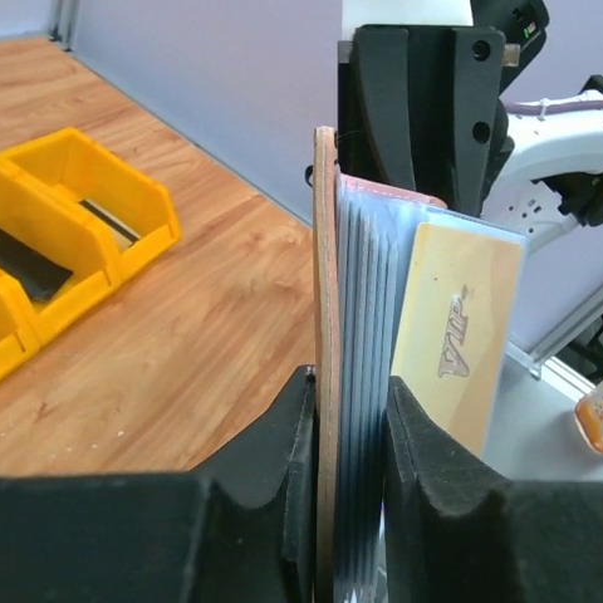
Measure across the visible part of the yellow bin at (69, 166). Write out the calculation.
Actual span ~ 18.5 cm
Edge pixels: (42, 137), (163, 250)
Span in the image = sqrt((163 - 42)**2 + (250 - 137)**2) = 166 px
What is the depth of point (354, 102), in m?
0.238
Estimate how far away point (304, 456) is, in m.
0.086
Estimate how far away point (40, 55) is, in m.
0.851
